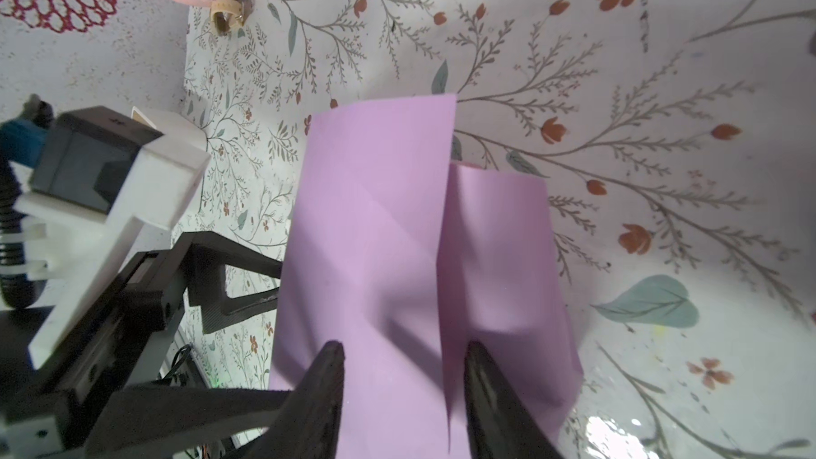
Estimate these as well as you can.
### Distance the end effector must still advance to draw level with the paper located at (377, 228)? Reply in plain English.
Along the gripper's pointing direction, the paper located at (377, 228) lies ahead of the fingertips by 0.023 m.

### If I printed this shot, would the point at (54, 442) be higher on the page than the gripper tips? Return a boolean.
False.

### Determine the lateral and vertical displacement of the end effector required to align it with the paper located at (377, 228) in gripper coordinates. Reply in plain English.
The alignment correction needed for the paper located at (377, 228) in gripper coordinates is 0.008 m left and 0.030 m up.

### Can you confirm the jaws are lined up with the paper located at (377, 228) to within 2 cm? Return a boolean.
false

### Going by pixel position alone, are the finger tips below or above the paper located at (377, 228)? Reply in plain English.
The finger tips appear below the paper located at (377, 228) in the camera image.

